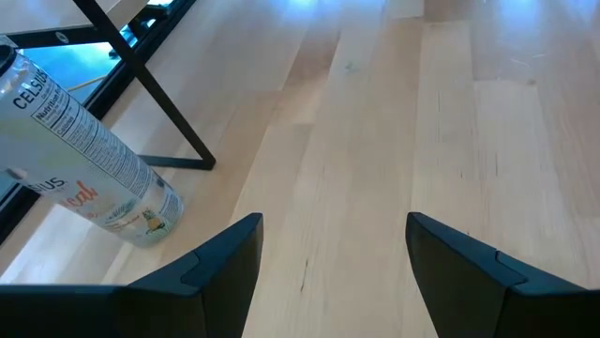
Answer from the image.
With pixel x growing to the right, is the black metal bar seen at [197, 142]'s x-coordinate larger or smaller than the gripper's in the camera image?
Smaller.
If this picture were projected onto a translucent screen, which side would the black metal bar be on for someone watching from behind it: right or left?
Right.
